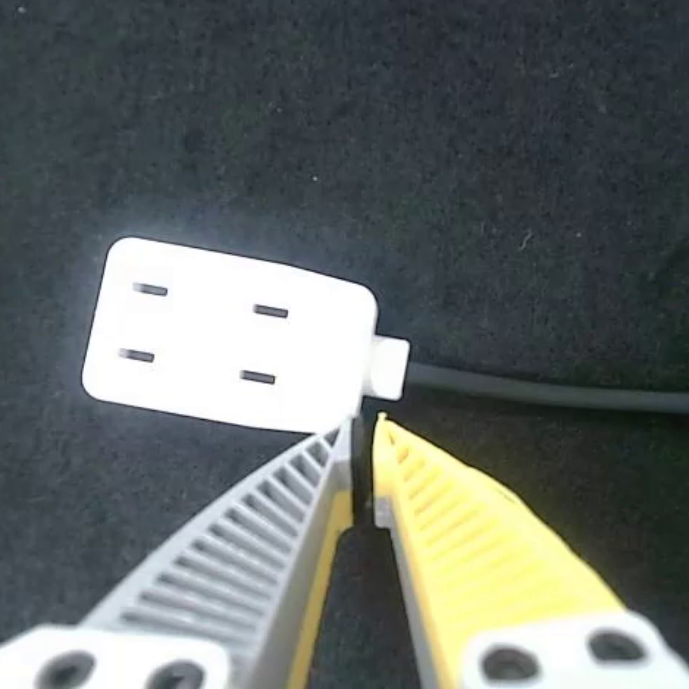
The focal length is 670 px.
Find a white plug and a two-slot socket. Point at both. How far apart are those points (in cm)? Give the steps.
White plug: pixel (207, 335), depth: about 12.5 cm
Two-slot socket: pixel (146, 288), depth: about 12.7 cm
Gap across the image: about 1.5 cm
Depth gap = 12.7 - 12.5 = 0.2 cm
Distance = sqrt(gap across the image^2 + depth gap^2) = sqrt(1.5^2 + 0.2^2) = 1.5 cm
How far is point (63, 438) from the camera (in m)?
0.14
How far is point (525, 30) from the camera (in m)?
0.14
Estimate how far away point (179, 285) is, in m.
0.13
